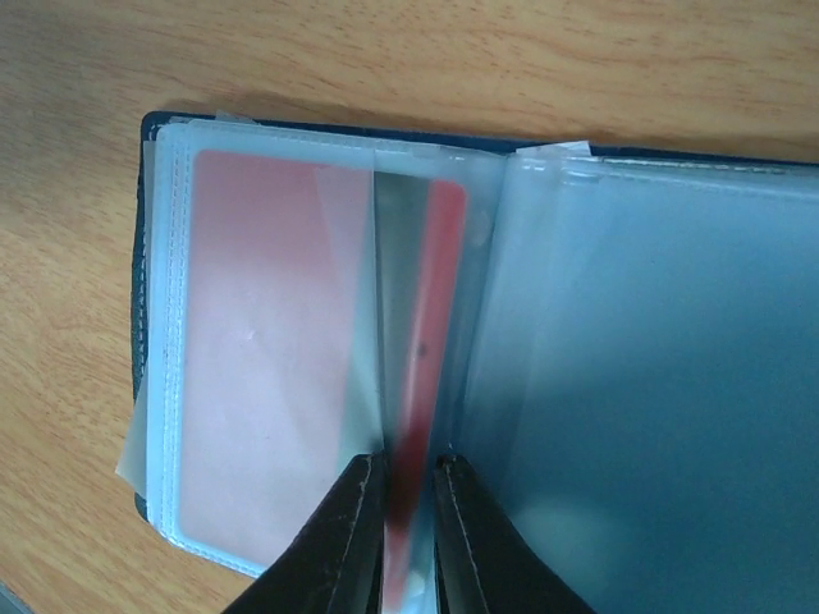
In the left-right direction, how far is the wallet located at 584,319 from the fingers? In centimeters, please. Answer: Right 2.7 cm.
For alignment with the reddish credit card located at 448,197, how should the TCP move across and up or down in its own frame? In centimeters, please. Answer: Right 0.6 cm, up 5.2 cm.
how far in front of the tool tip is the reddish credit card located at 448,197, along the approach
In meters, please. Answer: 0.010 m.
